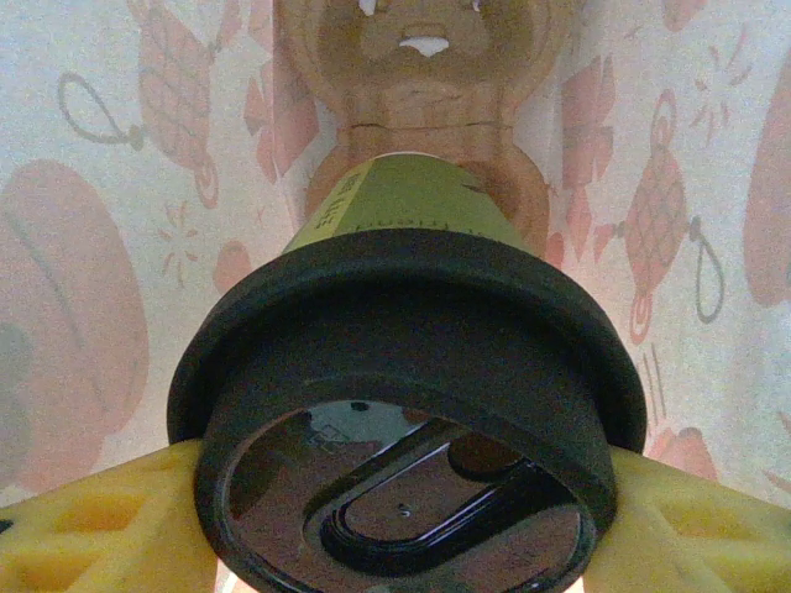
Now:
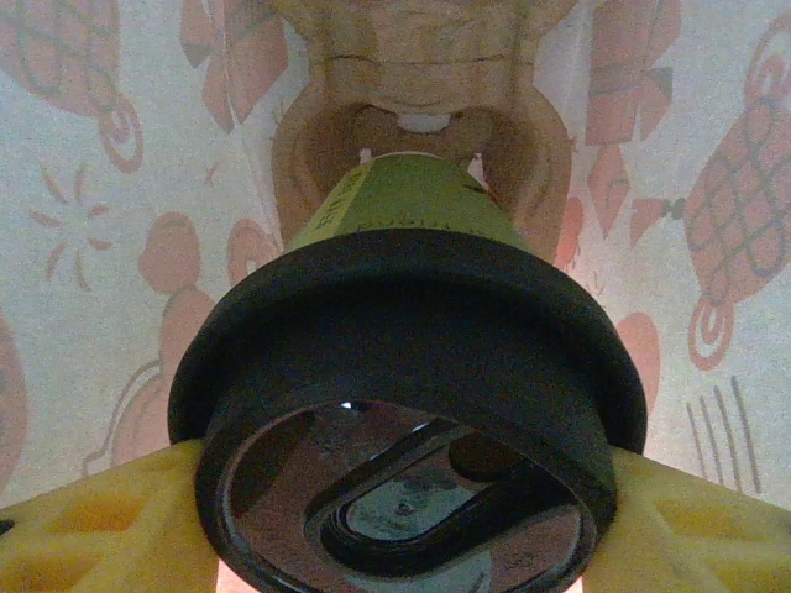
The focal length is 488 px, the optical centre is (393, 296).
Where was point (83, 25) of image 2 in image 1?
[190, 109]
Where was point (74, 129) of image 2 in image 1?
[182, 176]
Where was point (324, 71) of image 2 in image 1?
[348, 135]
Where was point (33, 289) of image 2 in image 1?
[155, 281]
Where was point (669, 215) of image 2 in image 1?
[615, 235]
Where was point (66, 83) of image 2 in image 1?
[179, 146]
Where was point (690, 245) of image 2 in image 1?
[628, 255]
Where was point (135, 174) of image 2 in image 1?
[213, 210]
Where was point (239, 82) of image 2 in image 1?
[282, 145]
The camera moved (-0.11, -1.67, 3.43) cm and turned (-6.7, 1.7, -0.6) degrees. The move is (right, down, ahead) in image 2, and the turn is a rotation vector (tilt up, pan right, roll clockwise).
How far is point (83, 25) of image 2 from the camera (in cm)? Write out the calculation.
In image 1: (190, 109)
Lens distortion: small
Corrected for the turn = (190, 109) rotated by (6.7, -1.7, 0.6) degrees = (163, 35)
Disparity in x = 163 − 83 = 80 px
Pixels from centre = 163 − 393 = -230 px
Depth = (focal length × move right − pixels from centre × move ahead) / disparity = (488 × (-0.11) − (-230) × 3.43) / 80 = (-53.68 − (-788.9)) / 80 = 735.22 / 80 = 9.2 cm
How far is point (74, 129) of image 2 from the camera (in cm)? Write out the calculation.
In image 1: (182, 176)
Lens distortion: small
Corrected for the turn = (182, 176) rotated by (6.7, -1.7, 0.6) degrees = (158, 109)
Disparity in x = 158 − 74 = 84 px
Pixels from centre = 158 − 393 = -235 px
Depth = (focal length × move right − pixels from centre × move ahead) / disparity = (488 × (-0.11) − (-235) × 3.43) / 84 = (-53.68 − (-806.05)) / 84 = 752.37 / 84 = 9.0 cm
